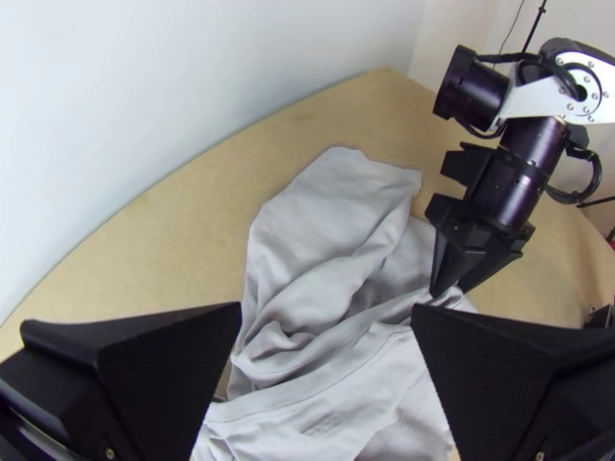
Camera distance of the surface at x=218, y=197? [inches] About 15.8 inches.
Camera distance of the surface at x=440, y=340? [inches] About 3.2 inches.
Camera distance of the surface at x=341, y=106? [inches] About 20.4 inches.
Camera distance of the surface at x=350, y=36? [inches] About 21.1 inches.
